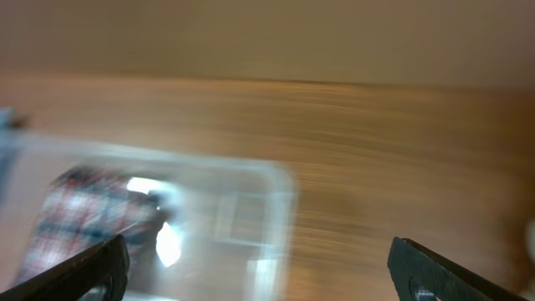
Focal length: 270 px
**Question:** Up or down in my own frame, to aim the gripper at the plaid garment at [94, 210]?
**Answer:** down

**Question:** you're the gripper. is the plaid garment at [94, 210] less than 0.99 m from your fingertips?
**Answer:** yes

